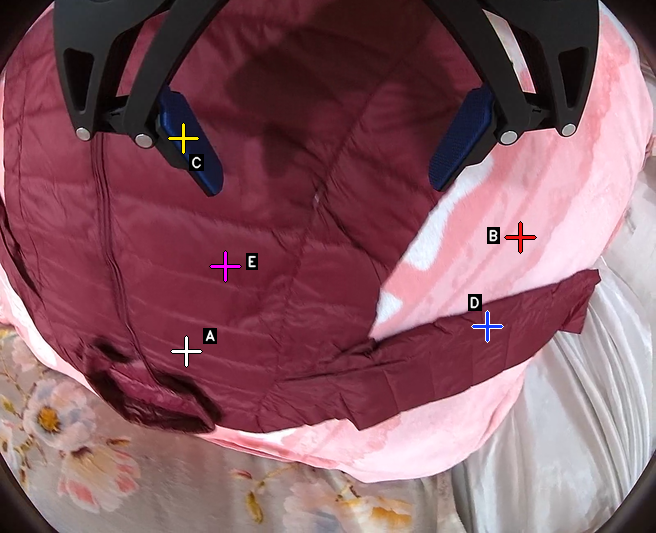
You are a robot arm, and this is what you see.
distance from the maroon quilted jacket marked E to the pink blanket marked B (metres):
0.294
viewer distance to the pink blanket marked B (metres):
0.215
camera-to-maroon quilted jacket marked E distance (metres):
0.191
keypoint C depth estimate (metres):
0.069
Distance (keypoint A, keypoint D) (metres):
0.368
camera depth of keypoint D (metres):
0.267
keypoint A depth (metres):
0.251
